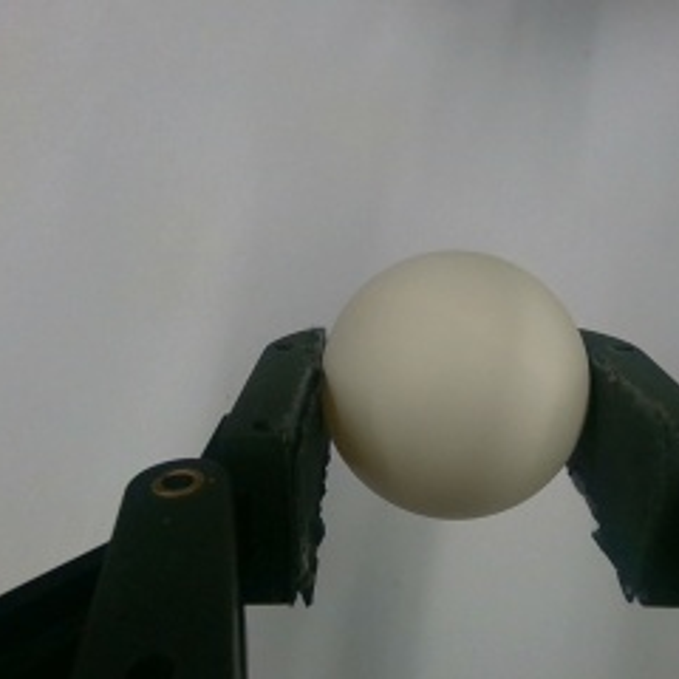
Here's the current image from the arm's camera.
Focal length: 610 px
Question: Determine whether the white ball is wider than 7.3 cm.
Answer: No

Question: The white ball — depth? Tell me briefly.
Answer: That's 8.1 cm.

